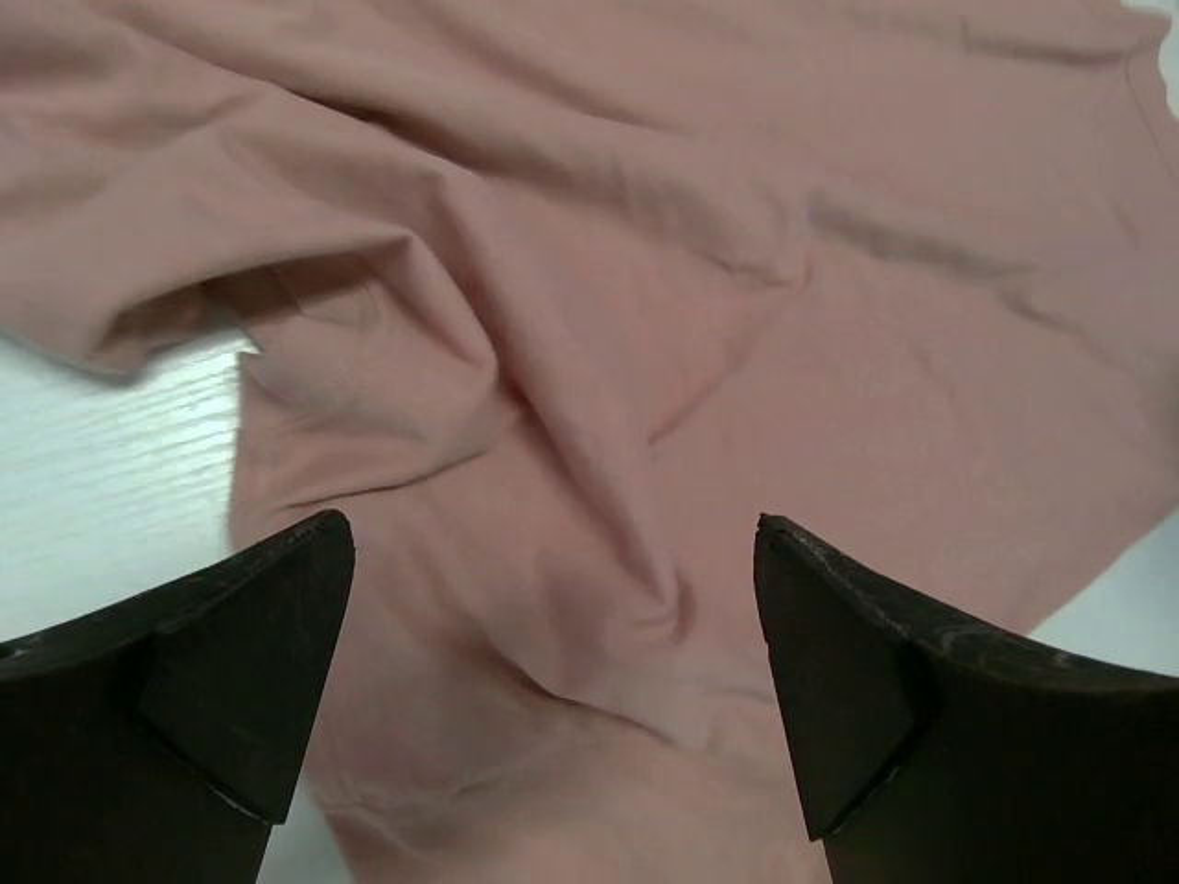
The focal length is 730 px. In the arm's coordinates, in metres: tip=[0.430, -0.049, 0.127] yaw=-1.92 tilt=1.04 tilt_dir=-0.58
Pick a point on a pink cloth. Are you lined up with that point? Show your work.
Pink cloth: at (603, 280)
Where the gripper would land if it went straight down: (447, 528)
Gap right in the image ≈ 0.057 m
Gap up in the image ≈ 0.095 m
Image right, in the arm's axes = (cos(yaw), sin(yaw)) = (cos(-1.92), sin(-1.92)) = (-0.342, -0.940)
Image up, in the arm's axes = (-sin(yaw), cos(yaw)) = (0.940, -0.342)
Move = gap right · image right + gap up · image up = 0.057 · (-0.342, -0.940) + 0.095 · (0.940, -0.342) = (0.070, -0.086) m
Goal = tip + move = (0.430, -0.049) + (0.070, -0.086) = (0.500, -0.135) m
Distance to move = √(0.070² + (-0.086)²) = 0.111 m
Lined up (within 0.02 m)? 0.111 ≥ 0.02, so no
